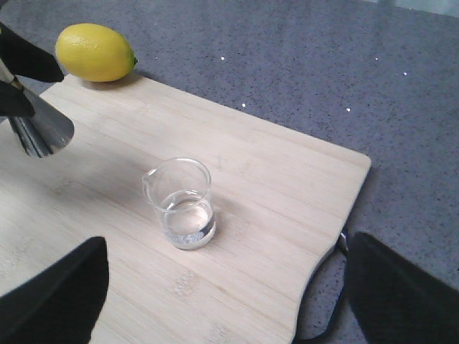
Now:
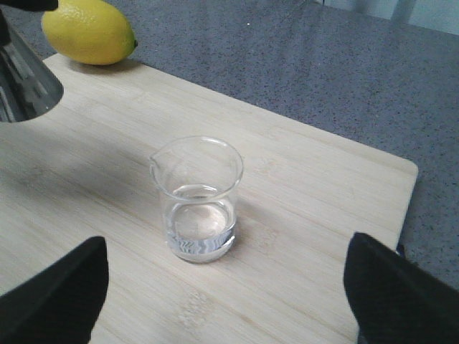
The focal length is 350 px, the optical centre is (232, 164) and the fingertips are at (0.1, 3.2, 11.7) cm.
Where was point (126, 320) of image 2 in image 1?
[137, 292]
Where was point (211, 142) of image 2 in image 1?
[187, 161]
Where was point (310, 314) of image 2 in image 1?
[268, 284]
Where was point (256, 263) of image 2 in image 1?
[231, 248]
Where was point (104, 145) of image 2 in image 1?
[114, 156]
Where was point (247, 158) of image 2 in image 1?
[229, 161]
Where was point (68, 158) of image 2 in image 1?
[88, 170]
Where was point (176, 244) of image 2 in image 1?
[171, 237]
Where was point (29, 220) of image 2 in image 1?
[64, 222]
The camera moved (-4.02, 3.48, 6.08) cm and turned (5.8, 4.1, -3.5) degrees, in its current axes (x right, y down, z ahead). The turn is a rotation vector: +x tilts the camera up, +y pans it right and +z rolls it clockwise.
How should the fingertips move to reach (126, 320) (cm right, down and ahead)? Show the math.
In image 1: (137, 292)
Lens distortion: small
With the camera's turn undone = (137, 292) rotated by (-5.8, -4.1, 3.5) degrees = (95, 330)
Parallax in x = 95 - 126 = -31 px
Pixels from centre = 95 - 232 = -137 px
Depth = (focal length * move right - pixels from centre * move ahead) / parallax = (350 * (-4.02) - (-137) * 6.08) / (-31) = (-1407 - (-832.96)) / (-31) = -574.04 / (-31) = 18.5 cm
Right of the camera = (x - centre x) * depth / focal length = (126 - 232) * 18.5 / 350 = -5.6 cm
Down from the camera = (y - centre y) * depth / focal length = (320 - 164) * 18.5 / 350 = 8.2 cm
From the fingertips = (right, down, depth) - fingertips = (-5.6, 8.2, 18.5) - (0.1, 3.2, 11.7) = (-5.7, 5.0, 6.8) cm
If I closed now, would that point be between the fingertips? no
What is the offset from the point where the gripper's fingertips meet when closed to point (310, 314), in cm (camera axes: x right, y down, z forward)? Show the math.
In image 1: (268, 284)
Lens distortion: small
With the camera's turn undone = (268, 284) rotated by (-5.8, -4.1, 3.5) degrees = (235, 326)
Parallax in x = 235 - 310 = -75 px
Pixels from centre = 235 - 232 = 3 px
Depth = (focal length * move right - pixels from centre * move ahead) / parallax = (350 * (-4.02) - 3 * 6.08) / (-75) = (-1407 - 18.24) / (-75) = -1425.24 / (-75) = 19.0 cm
Right of the camera = (x - centre x) * depth / focal length = (310 - 232) * 19.0 / 350 = 4.2 cm
Down from the camera = (y - centre y) * depth / focal length = (314 - 164) * 19.0 / 350 = 8.1 cm
From the fingertips = (right, down, depth) - fingertips = (4.2, 8.1, 19.0) - (0.1, 3.2, 11.7) = (4.1, 4.9, 7.3) cm
If I closed now, would that point be between the fingertips? no
